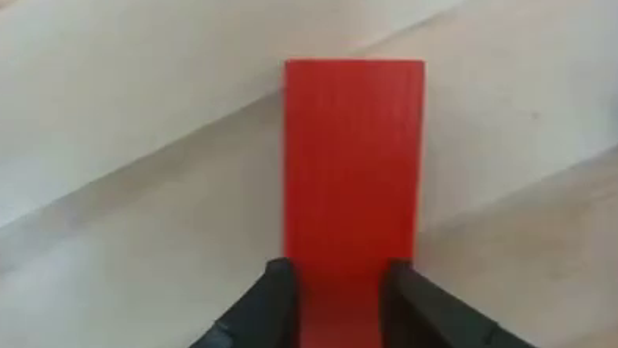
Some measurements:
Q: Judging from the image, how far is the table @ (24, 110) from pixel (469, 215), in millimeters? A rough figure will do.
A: Roughly 111 millimeters
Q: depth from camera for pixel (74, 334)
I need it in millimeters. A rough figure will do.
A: Roughly 131 millimeters
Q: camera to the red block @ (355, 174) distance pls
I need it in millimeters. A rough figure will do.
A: Roughly 102 millimeters
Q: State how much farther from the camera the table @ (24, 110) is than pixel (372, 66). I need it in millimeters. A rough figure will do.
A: Roughly 20 millimeters
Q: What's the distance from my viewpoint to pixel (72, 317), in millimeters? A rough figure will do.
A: Roughly 130 millimeters
